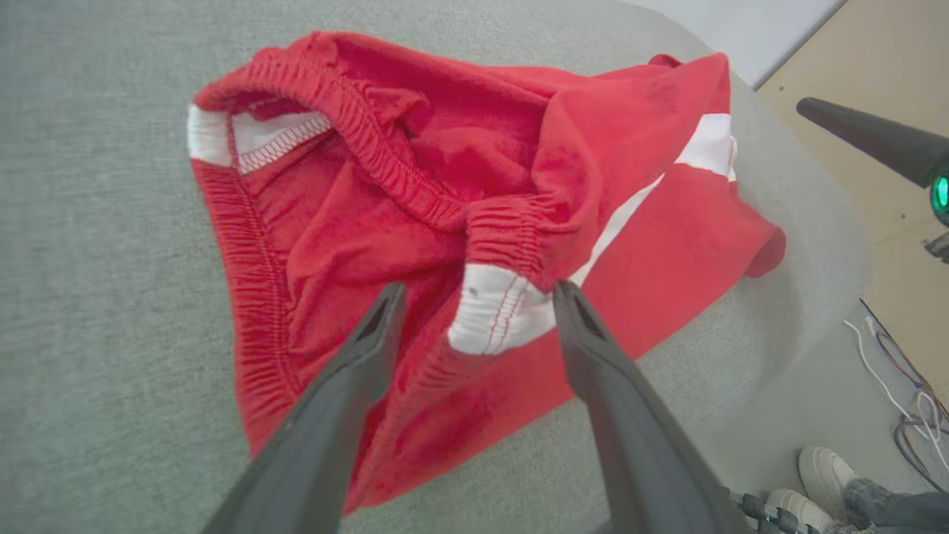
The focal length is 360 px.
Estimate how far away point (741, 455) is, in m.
0.596
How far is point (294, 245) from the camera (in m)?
0.125
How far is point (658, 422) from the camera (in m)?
0.065
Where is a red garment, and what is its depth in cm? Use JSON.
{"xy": [476, 182], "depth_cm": 15.7}
